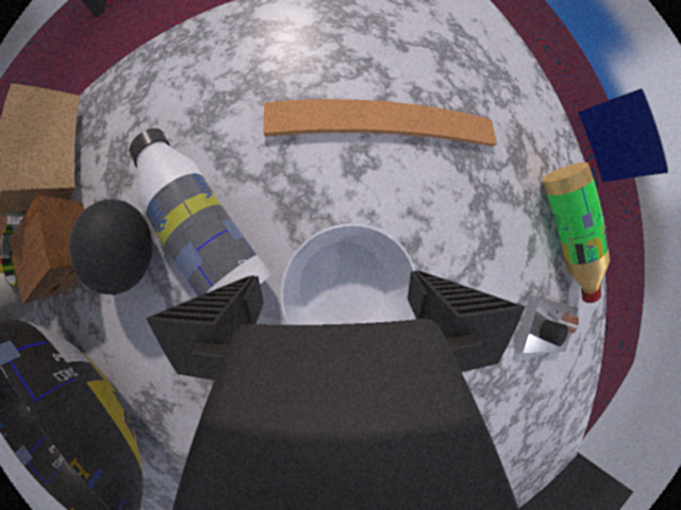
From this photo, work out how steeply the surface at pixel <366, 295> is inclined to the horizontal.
Around 0°
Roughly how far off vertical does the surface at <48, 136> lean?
Around 21°
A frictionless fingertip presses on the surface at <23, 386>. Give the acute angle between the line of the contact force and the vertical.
Around 89°
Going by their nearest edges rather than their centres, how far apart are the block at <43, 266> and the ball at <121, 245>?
Around 0.8 inches
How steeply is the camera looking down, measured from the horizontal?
Around 81°
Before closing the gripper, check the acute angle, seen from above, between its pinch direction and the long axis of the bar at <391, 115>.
Around 3°
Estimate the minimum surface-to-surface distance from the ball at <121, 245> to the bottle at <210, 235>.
Around 0.2 inches
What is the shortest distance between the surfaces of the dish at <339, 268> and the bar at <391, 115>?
Around 3.0 inches
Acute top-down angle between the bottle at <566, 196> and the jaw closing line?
Around 62°
